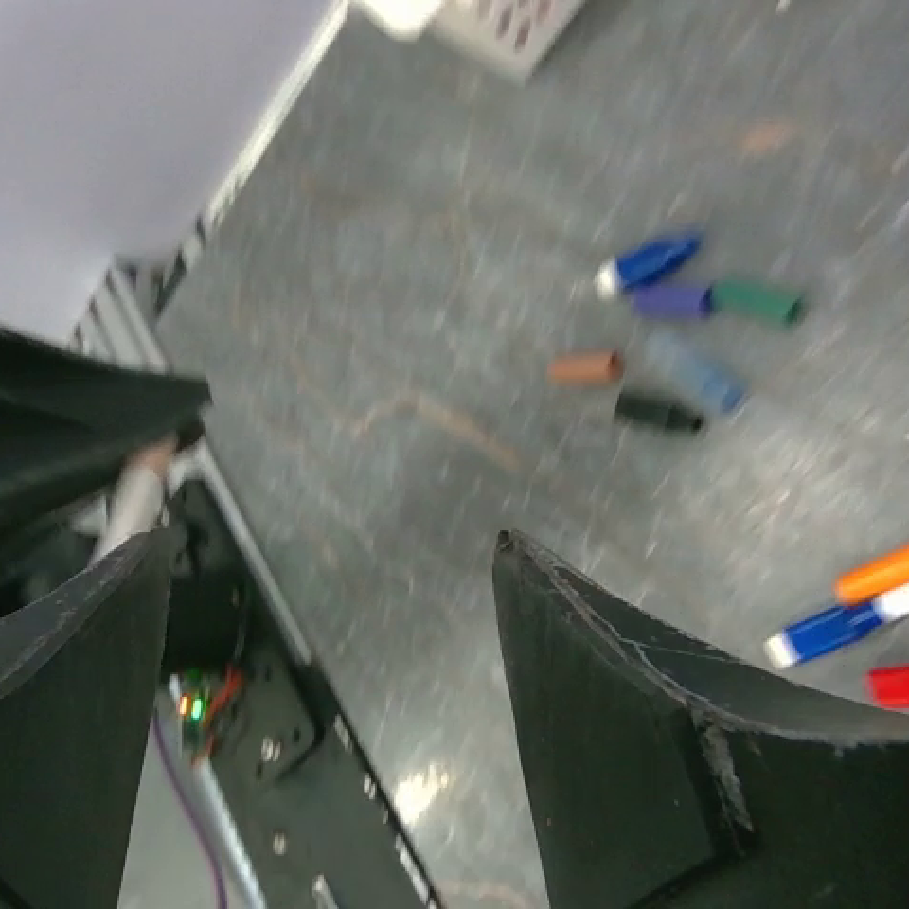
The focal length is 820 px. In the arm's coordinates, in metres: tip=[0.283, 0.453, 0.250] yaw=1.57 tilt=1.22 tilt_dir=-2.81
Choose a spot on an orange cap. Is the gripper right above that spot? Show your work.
Orange cap: at (902, 567)
Going straight down, the gripper lands at: (730, 586)
Gap right in the image ≈ 0.058 m
Gap up in the image ≈ 0.004 m
Image right, in the arm's axes = (cos(yaw), sin(yaw)) = (cos(1.57), sin(1.57)) = (0.001, 1.000)
Image up, in the arm's axes = (-sin(yaw), cos(yaw)) = (-1.000, 0.001)
Move = gap right * image right + gap up * image up = 0.058 * (0.001, 1.000) + 0.004 * (-1.000, 0.001) = (-0.004, 0.058) m
Goal = tip + move = (0.283, 0.453) + (-0.004, 0.058) = (0.279, 0.511) m
Distance to move = sqrt((-0.004)^2 + 0.058^2) = 0.058 m
Lined up (within 0.02 m)? 0.058 >= 0.02, so no
